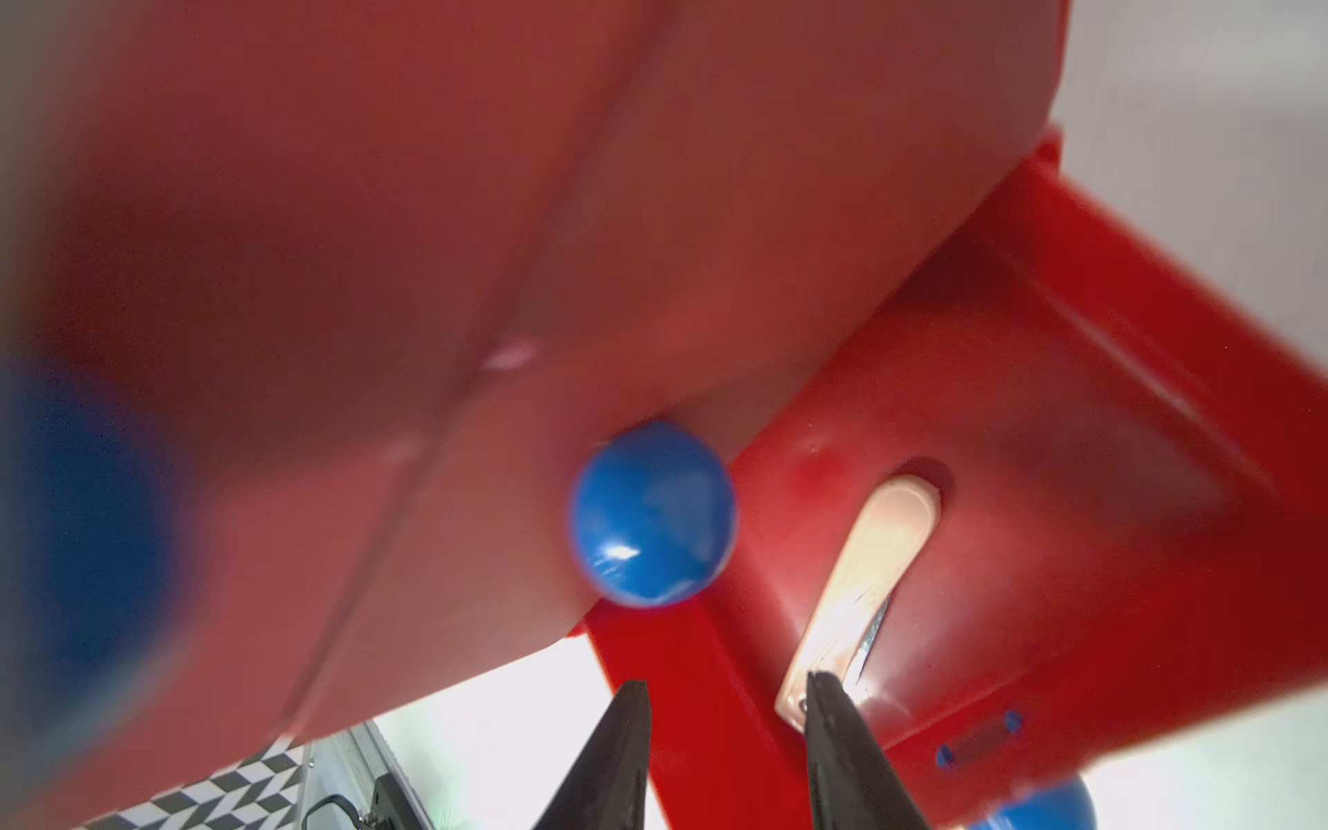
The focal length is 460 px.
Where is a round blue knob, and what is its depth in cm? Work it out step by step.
Position in the image: (652, 499)
Edges: (616, 437), (690, 596)
Size in the image = √((690 − 616)² + (596 − 437)²) = 175 px
Real size ≈ 2.9 cm
Distance from the camera = focal length × real size / size in the image = 460 × 2.9 / 175 = 7.6 cm
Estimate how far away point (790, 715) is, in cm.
17.7
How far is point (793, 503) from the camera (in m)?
0.185
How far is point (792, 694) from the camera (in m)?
0.175
